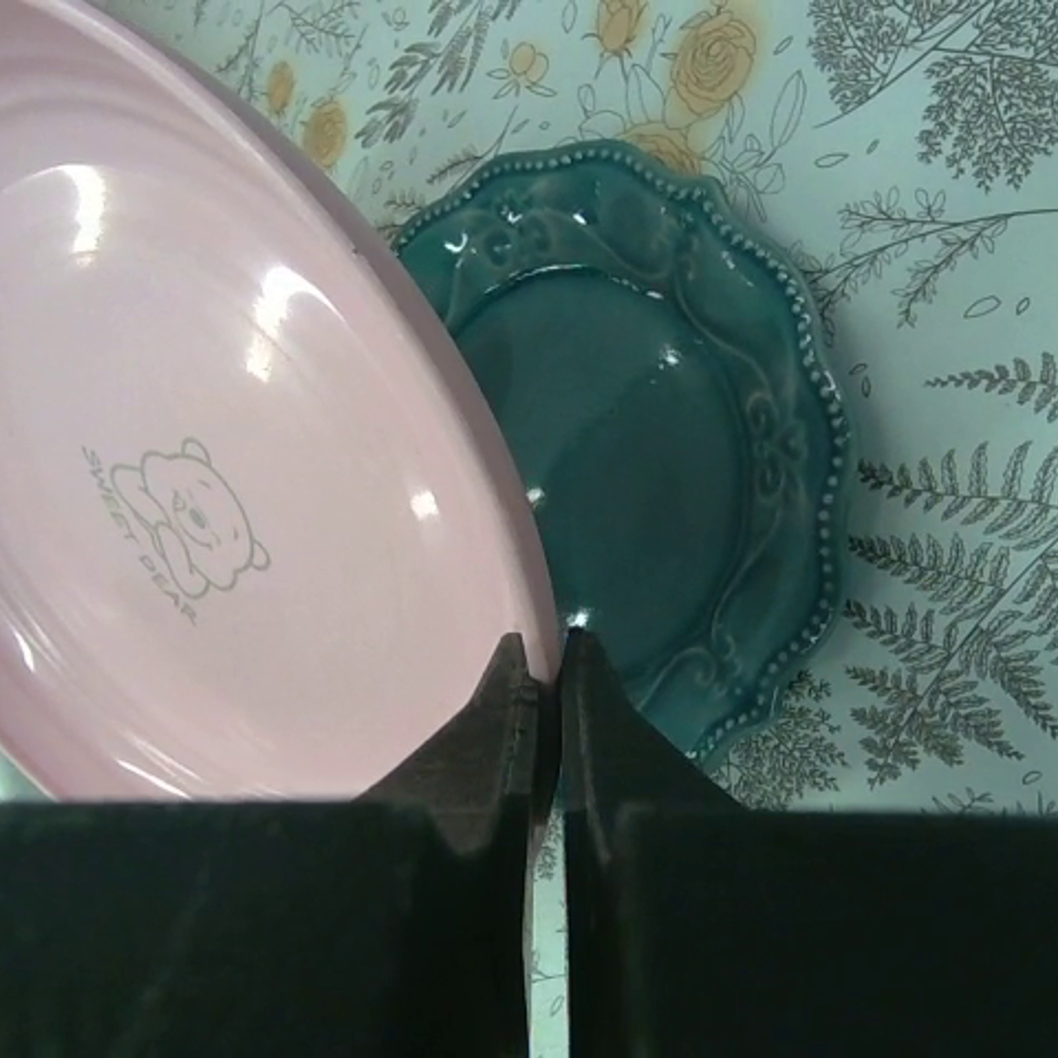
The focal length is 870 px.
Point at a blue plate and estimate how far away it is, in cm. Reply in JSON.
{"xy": [638, 340], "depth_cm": 26.4}
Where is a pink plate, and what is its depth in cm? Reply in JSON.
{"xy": [197, 523], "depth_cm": 18.0}
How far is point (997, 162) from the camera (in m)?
0.212
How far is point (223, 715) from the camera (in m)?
0.202
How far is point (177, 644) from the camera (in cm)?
20.1
